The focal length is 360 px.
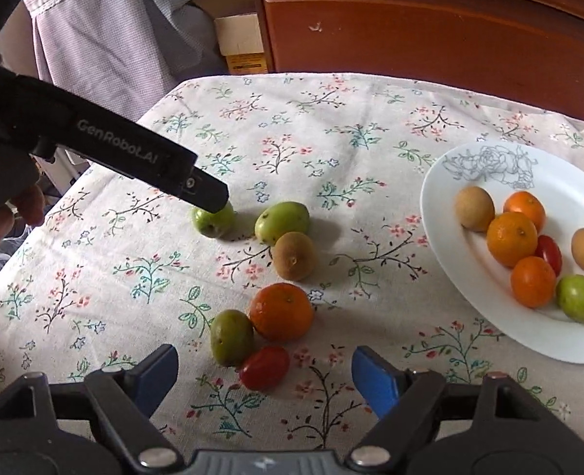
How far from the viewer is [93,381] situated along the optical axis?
7.7cm

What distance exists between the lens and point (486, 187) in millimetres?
257

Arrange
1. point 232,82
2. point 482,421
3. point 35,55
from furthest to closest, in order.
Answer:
1. point 35,55
2. point 232,82
3. point 482,421

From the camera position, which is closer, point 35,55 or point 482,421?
point 482,421

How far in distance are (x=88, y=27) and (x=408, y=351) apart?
2.138ft

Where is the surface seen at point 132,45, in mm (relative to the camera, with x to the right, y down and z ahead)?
(-255, -326, 499)

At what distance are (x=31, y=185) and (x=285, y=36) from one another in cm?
34.1

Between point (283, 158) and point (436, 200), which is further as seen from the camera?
point (283, 158)

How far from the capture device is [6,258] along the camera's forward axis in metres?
0.45

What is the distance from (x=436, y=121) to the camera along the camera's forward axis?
32.2 cm

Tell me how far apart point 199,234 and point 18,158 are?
0.488 feet

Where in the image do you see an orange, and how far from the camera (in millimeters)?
[281, 311], 182 millimeters

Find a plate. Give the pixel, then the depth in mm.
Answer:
(486,167), 266 mm

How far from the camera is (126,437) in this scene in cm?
5.7

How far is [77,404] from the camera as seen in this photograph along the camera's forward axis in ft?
0.23

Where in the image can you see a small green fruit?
[213,220]

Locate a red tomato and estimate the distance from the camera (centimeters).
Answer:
(264,367), 17.3 centimeters

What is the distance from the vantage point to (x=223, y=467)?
0.166ft

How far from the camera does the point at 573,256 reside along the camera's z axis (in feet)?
0.65

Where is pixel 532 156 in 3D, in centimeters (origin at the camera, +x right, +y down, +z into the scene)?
(21.7, -7.7, 26.8)

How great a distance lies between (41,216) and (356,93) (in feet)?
1.06
